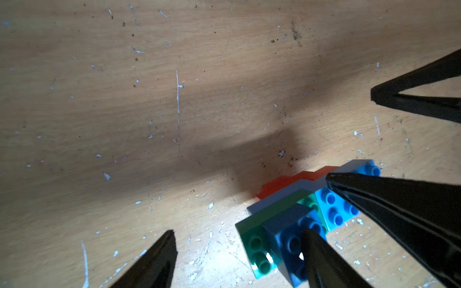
[request] How should the TCP move, along its own three axes, to reach the blue building block seen at [284, 228]?
[reply] Right by 27 mm / up by 9 mm / back by 2 mm
